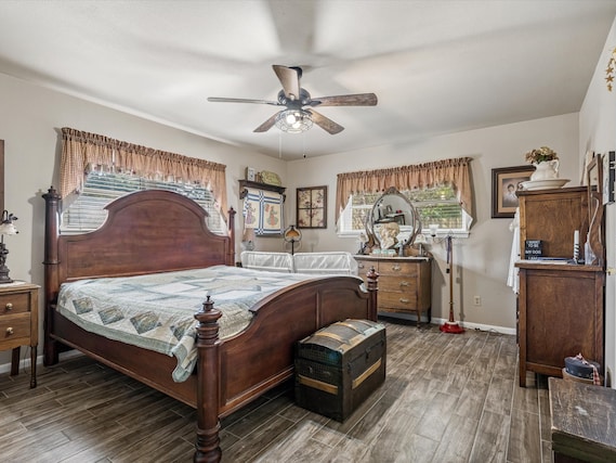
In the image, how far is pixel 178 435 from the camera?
2.02m

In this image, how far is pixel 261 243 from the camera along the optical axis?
18.4 ft

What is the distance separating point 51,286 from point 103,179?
4.00 feet

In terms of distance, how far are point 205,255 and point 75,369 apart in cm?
185

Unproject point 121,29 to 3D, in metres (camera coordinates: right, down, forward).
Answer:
(-1.29, -1.39, 2.30)

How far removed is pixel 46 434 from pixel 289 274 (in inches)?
88.4

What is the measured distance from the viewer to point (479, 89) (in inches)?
126

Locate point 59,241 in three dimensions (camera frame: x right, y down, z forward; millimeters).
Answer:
(-2348, 93, 3139)

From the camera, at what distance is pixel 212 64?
2.75m

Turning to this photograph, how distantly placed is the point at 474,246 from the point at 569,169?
1.36 m

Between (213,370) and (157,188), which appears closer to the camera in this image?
(213,370)

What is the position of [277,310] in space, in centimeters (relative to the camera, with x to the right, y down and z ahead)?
(-21, 55, 228)

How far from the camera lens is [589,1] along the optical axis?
1.98 metres

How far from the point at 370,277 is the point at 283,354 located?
4.68 feet

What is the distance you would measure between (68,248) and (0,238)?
1.63 feet

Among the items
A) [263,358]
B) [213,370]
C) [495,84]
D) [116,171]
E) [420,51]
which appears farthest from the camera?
[116,171]

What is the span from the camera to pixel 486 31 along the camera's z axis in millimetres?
2293

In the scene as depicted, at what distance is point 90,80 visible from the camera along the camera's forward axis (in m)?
3.06

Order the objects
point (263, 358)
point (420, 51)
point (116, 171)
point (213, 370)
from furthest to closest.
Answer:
1. point (116, 171)
2. point (420, 51)
3. point (263, 358)
4. point (213, 370)

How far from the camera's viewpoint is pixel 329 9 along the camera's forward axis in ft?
6.78

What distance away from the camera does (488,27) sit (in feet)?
7.36

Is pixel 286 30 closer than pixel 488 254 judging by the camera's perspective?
Yes
